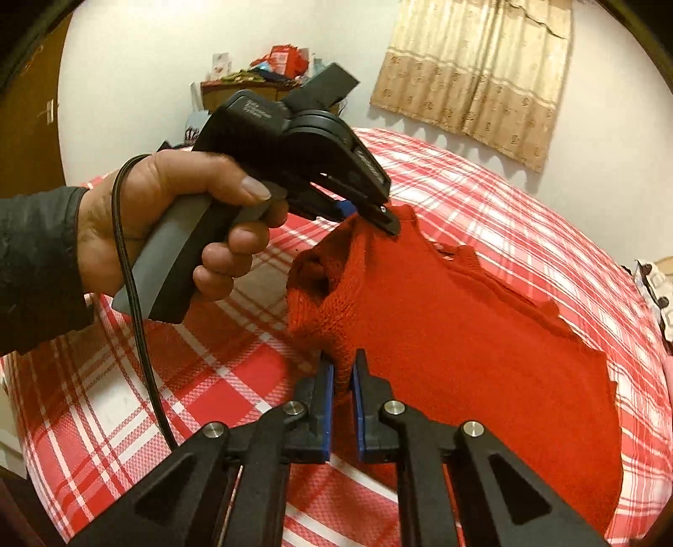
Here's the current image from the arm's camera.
### Give me the depth of the coarse-knit red wool sweater near x=463, y=337. Measure in centimetres. No need to be exact.
18 centimeters

### Seen from the camera, which is farther off, the spot at x=341, y=112 or the spot at x=205, y=422?
the spot at x=341, y=112

### Could you check which is nearer to the camera, the spot at x=515, y=341 or the spot at x=374, y=507?
the spot at x=374, y=507

### Of the spot at x=349, y=333 and the spot at x=420, y=183, which sits deeper in the scene?
the spot at x=420, y=183

